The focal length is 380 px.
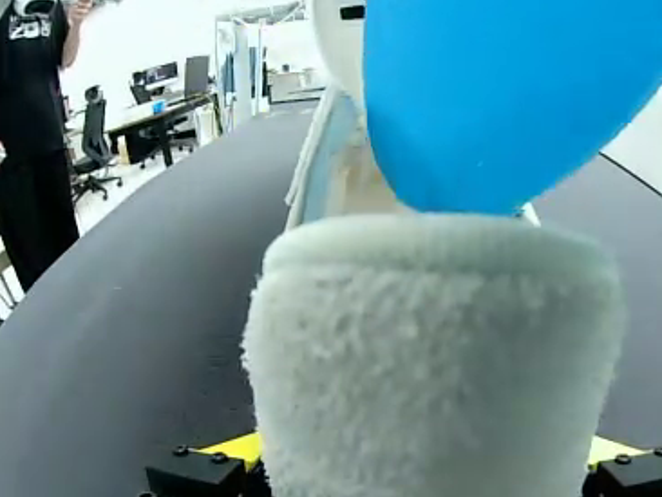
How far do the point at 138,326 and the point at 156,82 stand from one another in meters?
5.39

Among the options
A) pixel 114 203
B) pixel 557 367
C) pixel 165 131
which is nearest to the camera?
pixel 557 367

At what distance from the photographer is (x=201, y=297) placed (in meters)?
0.24

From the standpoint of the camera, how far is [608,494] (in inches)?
2.01

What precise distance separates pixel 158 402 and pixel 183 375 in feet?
0.07

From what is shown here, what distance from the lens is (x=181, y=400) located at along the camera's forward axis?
163 mm

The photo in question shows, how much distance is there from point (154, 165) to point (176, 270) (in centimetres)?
438.8

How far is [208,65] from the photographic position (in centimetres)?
209.2

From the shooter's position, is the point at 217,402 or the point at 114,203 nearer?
the point at 217,402

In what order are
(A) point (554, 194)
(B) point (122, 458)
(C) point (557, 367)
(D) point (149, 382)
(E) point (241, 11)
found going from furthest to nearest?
1. (E) point (241, 11)
2. (A) point (554, 194)
3. (D) point (149, 382)
4. (B) point (122, 458)
5. (C) point (557, 367)

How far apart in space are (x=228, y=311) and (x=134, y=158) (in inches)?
183.73

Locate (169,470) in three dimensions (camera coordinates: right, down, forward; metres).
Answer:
(-0.039, 0.046, 0.068)

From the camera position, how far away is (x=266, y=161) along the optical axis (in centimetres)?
50.1

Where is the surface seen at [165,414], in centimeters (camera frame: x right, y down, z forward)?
(-8.3, 7.4, 15.6)

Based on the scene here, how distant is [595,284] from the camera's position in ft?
0.15

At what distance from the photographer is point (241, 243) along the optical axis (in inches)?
11.63

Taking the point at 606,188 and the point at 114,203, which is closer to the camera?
the point at 606,188

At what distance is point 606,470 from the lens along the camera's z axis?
5.5 centimetres

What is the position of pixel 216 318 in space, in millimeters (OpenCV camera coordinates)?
(-69, 39, 216)

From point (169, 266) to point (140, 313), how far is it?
5.6 cm

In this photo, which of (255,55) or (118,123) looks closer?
(118,123)

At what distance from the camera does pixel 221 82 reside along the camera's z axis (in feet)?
6.40

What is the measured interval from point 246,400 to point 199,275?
125mm
